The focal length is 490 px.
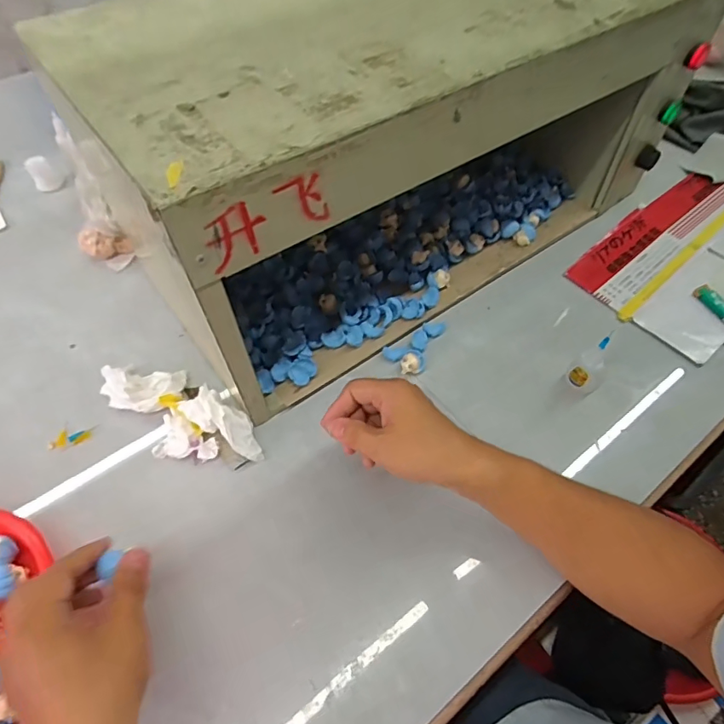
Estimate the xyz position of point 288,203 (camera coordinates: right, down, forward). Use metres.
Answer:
(-0.051, -0.113, 0.362)

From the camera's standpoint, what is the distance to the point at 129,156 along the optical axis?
336mm

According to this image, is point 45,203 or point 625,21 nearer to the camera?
point 625,21

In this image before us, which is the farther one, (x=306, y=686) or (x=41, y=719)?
(x=306, y=686)

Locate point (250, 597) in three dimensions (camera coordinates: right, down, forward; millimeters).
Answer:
(-95, 205, 429)

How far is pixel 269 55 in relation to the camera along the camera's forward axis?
1.342 feet

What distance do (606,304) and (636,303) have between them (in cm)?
3.6

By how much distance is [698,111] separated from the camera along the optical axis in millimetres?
768

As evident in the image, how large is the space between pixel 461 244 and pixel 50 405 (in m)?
0.508

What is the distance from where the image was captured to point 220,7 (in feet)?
1.523

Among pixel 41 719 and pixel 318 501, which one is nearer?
pixel 41 719

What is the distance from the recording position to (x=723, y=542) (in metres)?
1.106

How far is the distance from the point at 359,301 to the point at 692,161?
63.8cm

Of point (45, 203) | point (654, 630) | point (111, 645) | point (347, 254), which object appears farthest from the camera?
point (45, 203)

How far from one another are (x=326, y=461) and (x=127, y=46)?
40.1cm

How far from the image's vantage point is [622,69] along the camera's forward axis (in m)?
0.488

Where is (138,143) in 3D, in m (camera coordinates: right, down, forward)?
(-0.146, -0.144, 0.344)

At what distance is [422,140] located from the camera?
0.394 meters

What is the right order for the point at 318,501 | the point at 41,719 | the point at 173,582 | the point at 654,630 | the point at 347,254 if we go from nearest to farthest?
the point at 41,719
the point at 654,630
the point at 173,582
the point at 318,501
the point at 347,254

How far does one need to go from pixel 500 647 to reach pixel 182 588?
10.99 inches

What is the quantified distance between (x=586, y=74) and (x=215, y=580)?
22.84 inches

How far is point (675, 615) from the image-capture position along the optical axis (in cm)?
36.0

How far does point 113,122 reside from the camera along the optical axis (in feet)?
1.180
